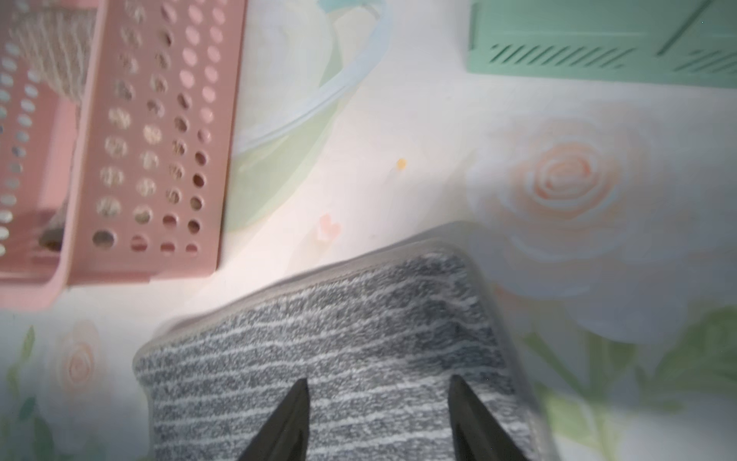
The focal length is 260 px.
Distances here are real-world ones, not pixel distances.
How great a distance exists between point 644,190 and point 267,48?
26.0 centimetres

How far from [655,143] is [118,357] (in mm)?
384

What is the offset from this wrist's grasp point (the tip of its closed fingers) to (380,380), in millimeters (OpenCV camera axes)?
(5, 25, 51)

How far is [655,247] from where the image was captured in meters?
0.122

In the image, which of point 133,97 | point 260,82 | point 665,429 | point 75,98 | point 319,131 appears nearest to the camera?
point 665,429

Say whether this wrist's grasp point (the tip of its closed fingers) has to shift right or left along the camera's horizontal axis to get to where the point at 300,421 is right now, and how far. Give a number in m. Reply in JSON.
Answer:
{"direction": "left", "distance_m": 0.023}

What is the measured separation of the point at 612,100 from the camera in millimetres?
135

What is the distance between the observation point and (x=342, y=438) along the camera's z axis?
14.9 centimetres

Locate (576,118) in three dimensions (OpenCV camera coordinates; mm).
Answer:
(111, -59, 138)

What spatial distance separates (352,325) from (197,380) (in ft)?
0.408

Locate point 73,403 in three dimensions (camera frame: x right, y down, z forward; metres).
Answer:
(-0.256, 0.134, 0.222)

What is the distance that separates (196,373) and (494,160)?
0.779 feet

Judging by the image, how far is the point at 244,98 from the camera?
0.206m

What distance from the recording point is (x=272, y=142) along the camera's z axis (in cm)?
19.4

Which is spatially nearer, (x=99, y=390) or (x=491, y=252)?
(x=491, y=252)

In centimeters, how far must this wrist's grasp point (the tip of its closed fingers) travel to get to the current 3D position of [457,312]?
6.5

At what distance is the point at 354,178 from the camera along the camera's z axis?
171 mm

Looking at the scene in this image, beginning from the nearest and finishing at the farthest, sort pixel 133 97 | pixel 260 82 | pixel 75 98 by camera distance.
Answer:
1. pixel 133 97
2. pixel 260 82
3. pixel 75 98

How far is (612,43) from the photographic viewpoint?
11.4 cm

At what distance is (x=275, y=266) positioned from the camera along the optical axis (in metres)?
0.179

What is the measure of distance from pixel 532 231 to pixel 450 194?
0.046 meters

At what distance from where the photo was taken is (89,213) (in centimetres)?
11.8

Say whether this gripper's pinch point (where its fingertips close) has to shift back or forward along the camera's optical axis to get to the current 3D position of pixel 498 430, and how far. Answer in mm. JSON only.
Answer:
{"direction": "back", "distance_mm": 27}

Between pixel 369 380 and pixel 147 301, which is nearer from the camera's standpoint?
pixel 369 380

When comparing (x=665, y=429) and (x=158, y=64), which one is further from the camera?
(x=158, y=64)

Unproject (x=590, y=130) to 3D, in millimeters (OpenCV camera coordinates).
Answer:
(116, -52, 136)

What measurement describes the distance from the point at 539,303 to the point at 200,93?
0.238m
